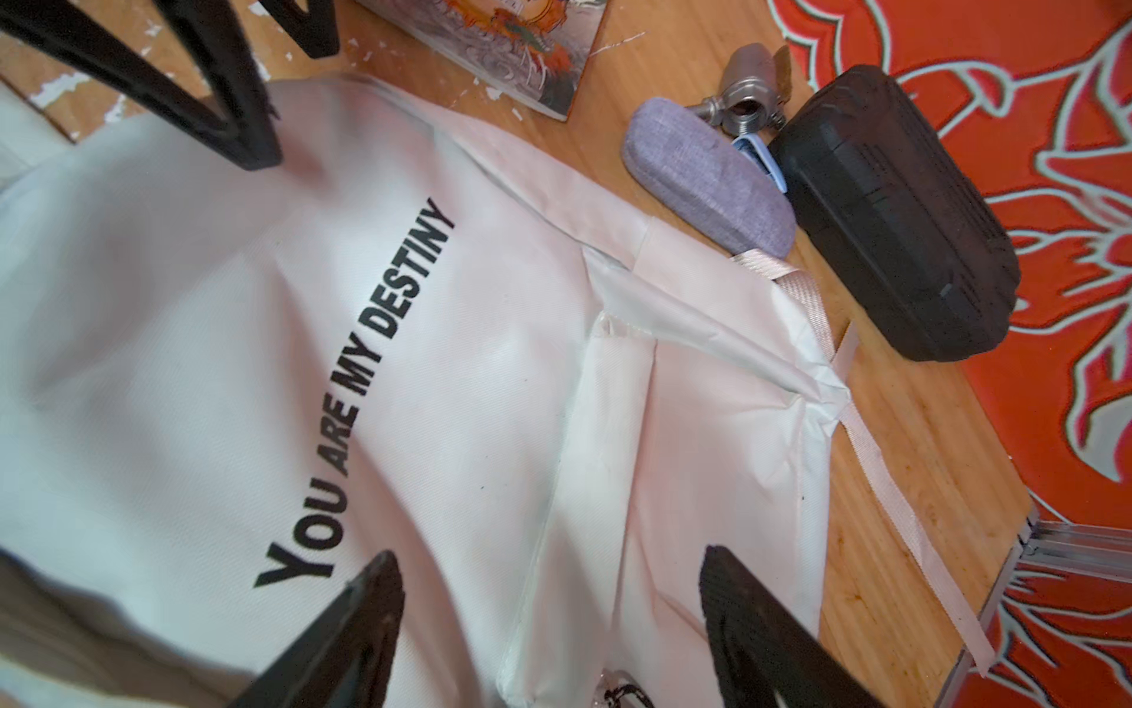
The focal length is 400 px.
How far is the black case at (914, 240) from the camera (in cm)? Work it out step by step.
Real span ≈ 24.5 cm
Endpoints: (809, 100), (993, 346)
Apparent span = √((993 − 809)² + (346 − 100)²) = 307 px
Depth = focal length × real span / apparent span = 400 × 24.5 / 307 = 31.9 cm
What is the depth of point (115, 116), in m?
0.20
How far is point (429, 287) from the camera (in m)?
0.20
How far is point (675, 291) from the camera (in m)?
0.27
